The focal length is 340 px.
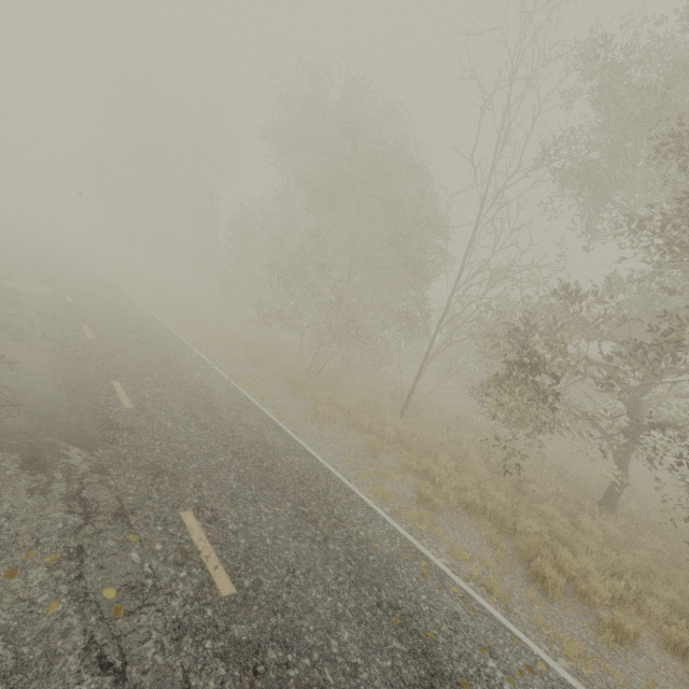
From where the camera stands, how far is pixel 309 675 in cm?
346

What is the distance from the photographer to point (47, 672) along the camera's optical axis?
285 cm

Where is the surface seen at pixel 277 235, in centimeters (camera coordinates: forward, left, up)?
(2348, 459, 745)

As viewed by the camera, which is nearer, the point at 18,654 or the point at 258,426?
the point at 18,654

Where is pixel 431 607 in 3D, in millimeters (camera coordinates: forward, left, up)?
(4922, -1238, -3761)

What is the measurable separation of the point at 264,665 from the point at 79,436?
4812mm

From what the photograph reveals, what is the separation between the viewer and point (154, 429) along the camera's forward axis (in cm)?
694

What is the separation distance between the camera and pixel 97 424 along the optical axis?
21.1ft

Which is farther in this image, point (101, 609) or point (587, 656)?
point (587, 656)

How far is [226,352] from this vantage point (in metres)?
15.6

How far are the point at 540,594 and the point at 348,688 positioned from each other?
4799 millimetres

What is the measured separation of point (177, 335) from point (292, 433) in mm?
8864

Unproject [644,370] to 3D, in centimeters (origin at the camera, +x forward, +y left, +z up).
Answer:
(889, -774, -68)

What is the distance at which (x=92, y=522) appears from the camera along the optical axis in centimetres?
436

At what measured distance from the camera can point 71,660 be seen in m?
2.97

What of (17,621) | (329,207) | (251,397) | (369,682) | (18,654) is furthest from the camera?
(329,207)

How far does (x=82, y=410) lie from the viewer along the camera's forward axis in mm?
6727

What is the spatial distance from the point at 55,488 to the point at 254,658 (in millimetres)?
3493

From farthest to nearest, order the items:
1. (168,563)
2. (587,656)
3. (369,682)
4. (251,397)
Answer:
(251,397), (587,656), (168,563), (369,682)

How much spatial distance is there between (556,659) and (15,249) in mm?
31689

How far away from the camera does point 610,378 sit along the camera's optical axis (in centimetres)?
942

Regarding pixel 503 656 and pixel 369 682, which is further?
pixel 503 656

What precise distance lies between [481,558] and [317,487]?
11.7 ft
